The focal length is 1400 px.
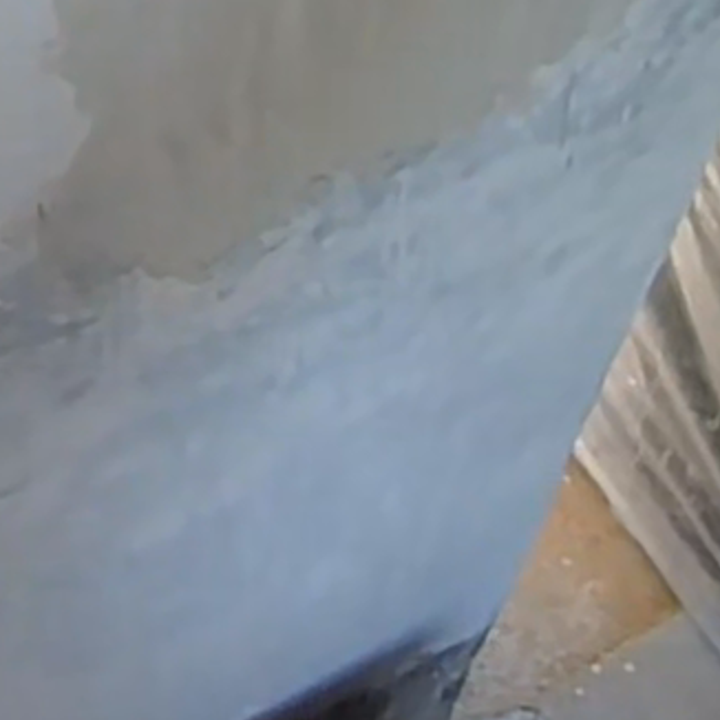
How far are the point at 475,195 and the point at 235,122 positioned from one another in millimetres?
175

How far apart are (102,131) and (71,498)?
0.798 feet

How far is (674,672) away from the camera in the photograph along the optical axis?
1.653 meters

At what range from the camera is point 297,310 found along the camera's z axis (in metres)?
0.672

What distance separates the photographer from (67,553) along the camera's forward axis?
0.726 m

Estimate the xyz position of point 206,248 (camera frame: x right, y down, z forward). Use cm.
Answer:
(-6.6, -4.8, 59.5)

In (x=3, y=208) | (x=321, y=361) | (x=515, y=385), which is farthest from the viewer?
(x=515, y=385)

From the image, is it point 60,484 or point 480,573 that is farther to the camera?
point 480,573

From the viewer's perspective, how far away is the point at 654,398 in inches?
57.31

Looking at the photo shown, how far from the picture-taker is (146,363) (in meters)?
0.635

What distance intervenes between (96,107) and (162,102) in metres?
0.028

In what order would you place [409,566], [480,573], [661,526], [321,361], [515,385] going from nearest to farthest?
[321,361]
[515,385]
[409,566]
[480,573]
[661,526]

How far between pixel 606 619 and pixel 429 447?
0.935 meters

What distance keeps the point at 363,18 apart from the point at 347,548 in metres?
0.475

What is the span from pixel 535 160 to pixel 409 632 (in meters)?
0.576

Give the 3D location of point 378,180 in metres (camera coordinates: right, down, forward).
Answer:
(0.008, -0.079, 0.626)

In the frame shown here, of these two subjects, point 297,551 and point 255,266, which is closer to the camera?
point 255,266

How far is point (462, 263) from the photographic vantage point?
0.726 m

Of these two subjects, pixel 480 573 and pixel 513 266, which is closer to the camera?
pixel 513 266

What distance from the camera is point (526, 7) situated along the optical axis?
594 mm

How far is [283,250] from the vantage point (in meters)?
0.626

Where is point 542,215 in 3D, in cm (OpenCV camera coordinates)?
(9.3, -7.4, 73.8)

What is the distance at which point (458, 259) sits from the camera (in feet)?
2.363
